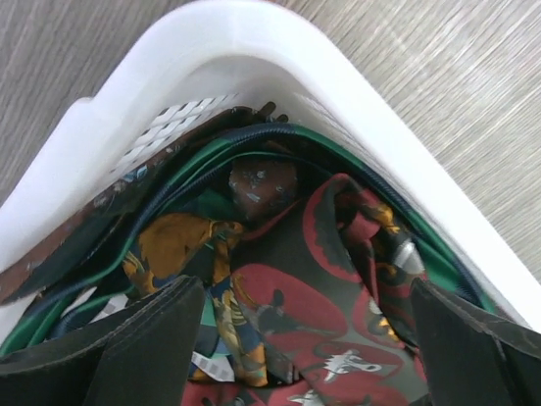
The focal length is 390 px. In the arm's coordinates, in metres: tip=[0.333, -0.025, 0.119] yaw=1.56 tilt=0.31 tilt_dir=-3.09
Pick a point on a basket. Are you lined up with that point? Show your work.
Basket: pixel (217, 56)
Where the gripper would land: (307, 250)
Offset right in the image: about -0.024 m
Offset up in the image: about 0.081 m
Image right, in the arm's axes = (cos(yaw), sin(yaw)) = (cos(1.56), sin(1.56)) = (0.011, 1.000)
Image up, in the arm's axes = (-sin(yaw), cos(yaw)) = (-1.000, 0.011)
Move = offset right * image right + offset up * image up = -0.024 * (0.011, 1.000) + 0.081 * (-1.000, 0.011) = (-0.081, -0.023) m
Goal = tip + move = (0.333, -0.025) + (-0.081, -0.023) = (0.252, -0.048) m
Distance to move = sqrt((-0.081)^2 + (-0.023)^2) = 0.084 m
Lined up (within 0.02 m)? 0.084 >= 0.02, so no
